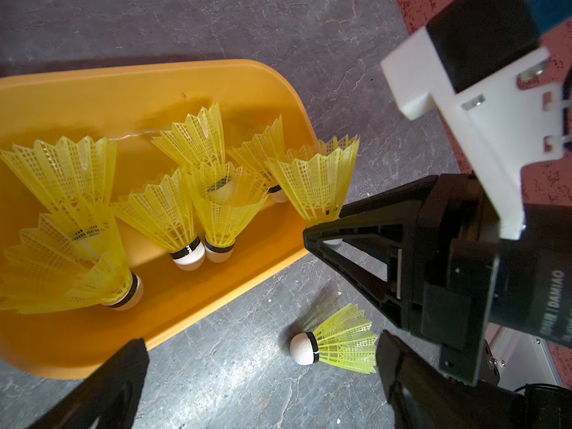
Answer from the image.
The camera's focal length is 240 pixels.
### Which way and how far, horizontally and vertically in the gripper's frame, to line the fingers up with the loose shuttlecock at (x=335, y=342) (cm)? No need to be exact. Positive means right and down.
(+7, +13)

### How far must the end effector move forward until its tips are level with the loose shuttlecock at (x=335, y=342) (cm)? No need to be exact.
10

